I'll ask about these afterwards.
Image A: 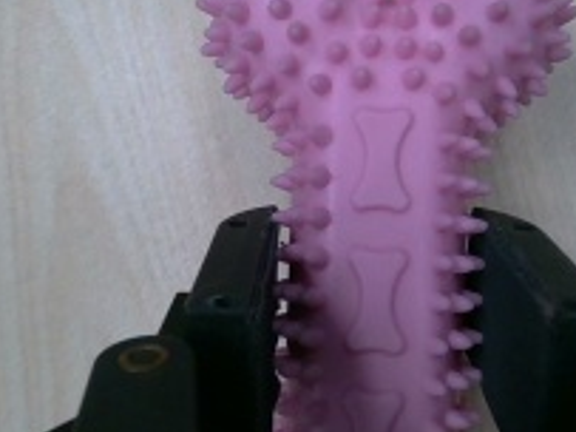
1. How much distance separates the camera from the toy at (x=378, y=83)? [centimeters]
7.4 cm
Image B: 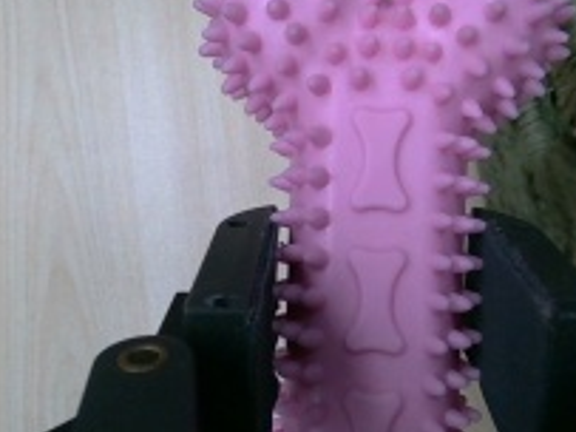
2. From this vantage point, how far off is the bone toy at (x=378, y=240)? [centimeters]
7.4 cm
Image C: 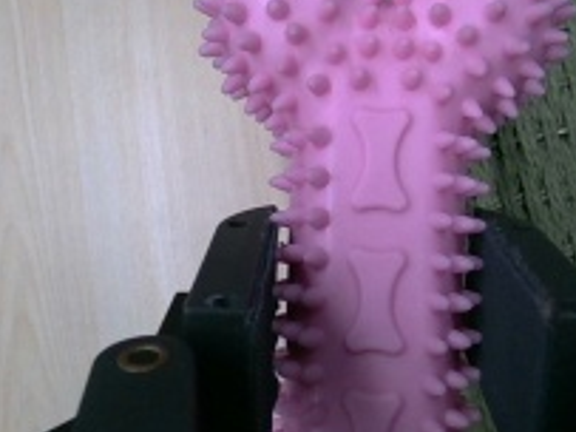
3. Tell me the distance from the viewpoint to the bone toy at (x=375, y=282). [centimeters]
7.4 cm
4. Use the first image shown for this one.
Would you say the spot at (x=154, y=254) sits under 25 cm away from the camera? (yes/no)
Yes
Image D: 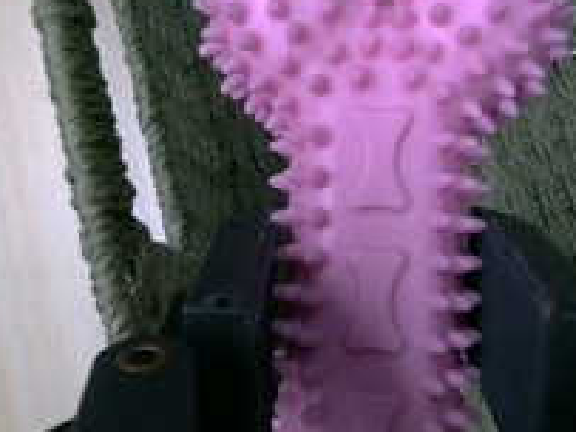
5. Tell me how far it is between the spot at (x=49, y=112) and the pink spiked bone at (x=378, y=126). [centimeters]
22.6 cm
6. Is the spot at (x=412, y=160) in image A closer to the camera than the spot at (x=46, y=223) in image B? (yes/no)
Yes
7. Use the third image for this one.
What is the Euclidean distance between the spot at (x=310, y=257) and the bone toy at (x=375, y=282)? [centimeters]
0.8 cm
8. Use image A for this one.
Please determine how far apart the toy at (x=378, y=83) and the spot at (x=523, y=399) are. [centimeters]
4.1 cm
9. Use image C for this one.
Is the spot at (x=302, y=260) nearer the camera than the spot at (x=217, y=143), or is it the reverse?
The spot at (x=302, y=260)
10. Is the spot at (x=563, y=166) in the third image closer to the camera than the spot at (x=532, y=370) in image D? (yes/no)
No
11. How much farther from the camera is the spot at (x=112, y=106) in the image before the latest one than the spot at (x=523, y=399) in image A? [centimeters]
23.2 cm
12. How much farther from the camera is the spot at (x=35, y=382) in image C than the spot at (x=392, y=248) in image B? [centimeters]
21.2 cm
